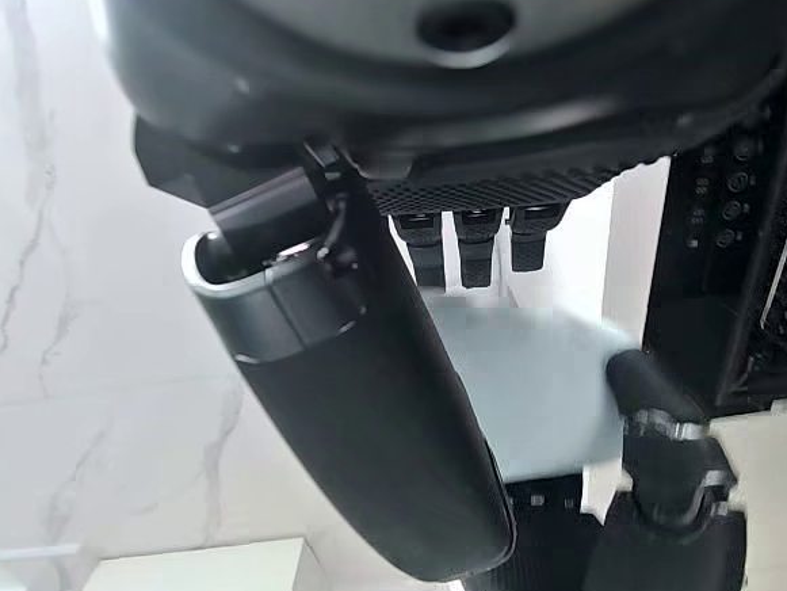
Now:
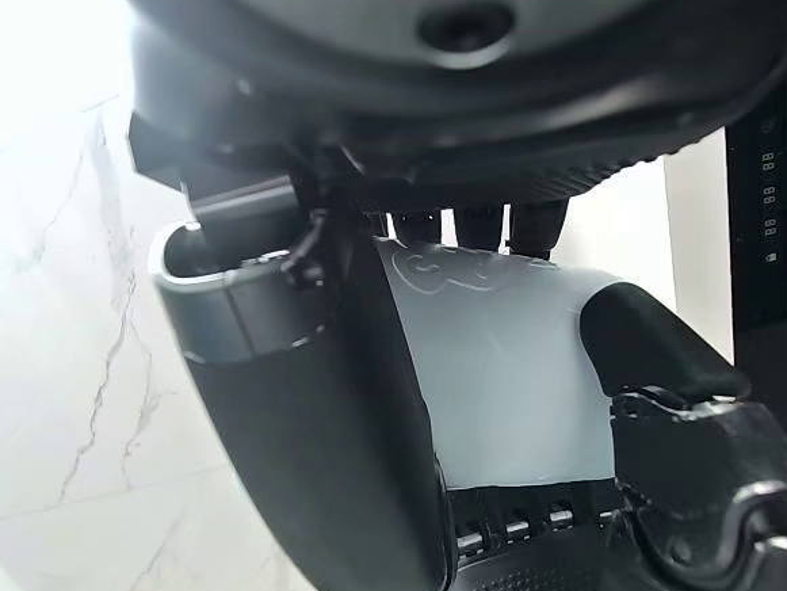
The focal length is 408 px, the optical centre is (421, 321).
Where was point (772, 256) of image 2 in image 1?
[694, 243]
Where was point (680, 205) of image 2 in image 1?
[628, 187]
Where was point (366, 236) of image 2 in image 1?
on the gripper
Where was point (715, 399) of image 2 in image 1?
moved
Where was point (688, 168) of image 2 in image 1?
hidden
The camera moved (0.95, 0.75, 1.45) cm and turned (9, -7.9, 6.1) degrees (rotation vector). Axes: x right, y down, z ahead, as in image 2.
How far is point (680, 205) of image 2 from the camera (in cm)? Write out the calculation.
Same point in image 1: (628, 187)
Lens distortion: small
Without the rotation = (628, 187) rotated by (-9, 7.9, -6.1) degrees = (680, 223)
Parallax in y = 223 − 205 = 18 px
Pixels from centre = 223 − 321 = -98 px
Depth = (focal length × move down − pixels from centre × move ahead) / parallax = (408 × 0.75 − (-98) × 1.45) / 18 = (306 − (-142.1)) / 18 = 448.1 / 18 = 24.9 cm
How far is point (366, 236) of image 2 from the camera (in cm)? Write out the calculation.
Same point in image 1: it moves with the camera, so can't triangulate
Estimated depth ≈ 6.9 cm
